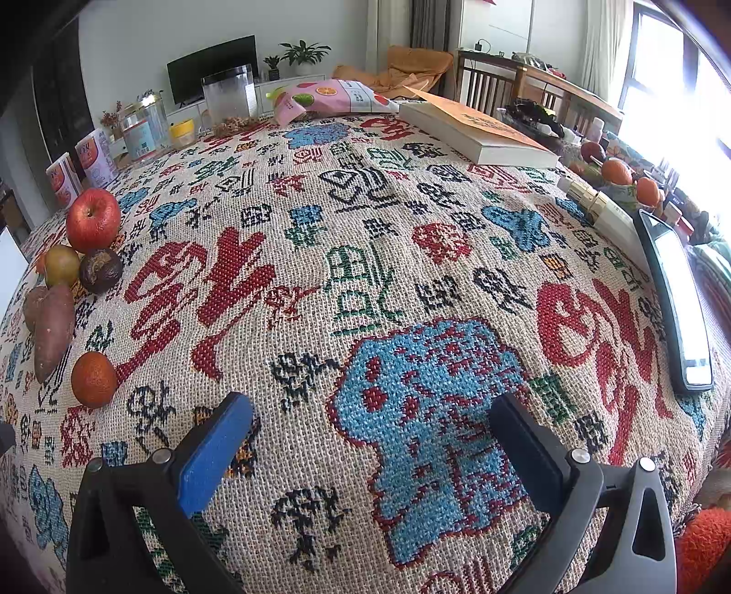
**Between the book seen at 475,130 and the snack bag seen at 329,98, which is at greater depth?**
the snack bag

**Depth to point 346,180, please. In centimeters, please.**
20.0 centimeters

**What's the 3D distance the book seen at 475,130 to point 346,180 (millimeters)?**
177 millimeters

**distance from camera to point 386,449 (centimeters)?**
9.9 centimeters

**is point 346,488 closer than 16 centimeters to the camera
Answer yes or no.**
yes

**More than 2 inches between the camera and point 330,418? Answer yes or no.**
yes

